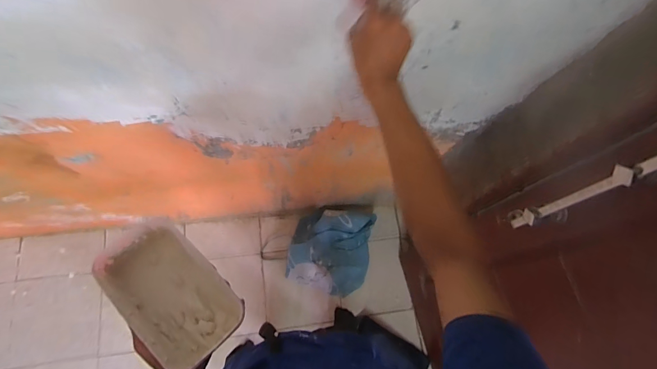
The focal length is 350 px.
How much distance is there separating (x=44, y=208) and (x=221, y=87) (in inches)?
34.80

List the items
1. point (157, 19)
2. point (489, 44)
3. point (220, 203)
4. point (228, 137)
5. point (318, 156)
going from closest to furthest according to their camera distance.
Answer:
point (157, 19)
point (489, 44)
point (228, 137)
point (318, 156)
point (220, 203)

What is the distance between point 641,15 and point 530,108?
0.937 ft

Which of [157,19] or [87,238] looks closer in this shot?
[157,19]

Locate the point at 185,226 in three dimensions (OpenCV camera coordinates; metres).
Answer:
(-0.600, 0.177, 1.471)

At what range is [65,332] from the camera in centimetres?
134.7

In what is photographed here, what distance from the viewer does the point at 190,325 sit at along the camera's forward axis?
18.77 inches

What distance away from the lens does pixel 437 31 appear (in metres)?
0.57

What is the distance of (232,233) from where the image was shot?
1481 millimetres

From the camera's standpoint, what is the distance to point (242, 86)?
0.63m

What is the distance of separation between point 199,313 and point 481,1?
0.61 metres

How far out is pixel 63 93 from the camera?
61.5 cm

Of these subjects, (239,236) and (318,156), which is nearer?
(318,156)

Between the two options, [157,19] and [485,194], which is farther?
[485,194]

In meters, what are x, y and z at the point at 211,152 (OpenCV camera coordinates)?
(-0.295, -0.080, 0.890)

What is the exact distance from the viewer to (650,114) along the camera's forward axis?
58.8 centimetres

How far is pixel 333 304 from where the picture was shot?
145.8cm

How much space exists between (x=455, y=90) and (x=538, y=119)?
0.763 ft

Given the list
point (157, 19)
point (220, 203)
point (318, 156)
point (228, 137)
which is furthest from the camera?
point (220, 203)

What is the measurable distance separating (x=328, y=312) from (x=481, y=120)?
0.95 meters

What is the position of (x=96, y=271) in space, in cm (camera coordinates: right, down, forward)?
(-28.7, 10.8, 43.6)

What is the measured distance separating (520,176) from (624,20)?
41.2 centimetres

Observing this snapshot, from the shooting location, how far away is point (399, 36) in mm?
421
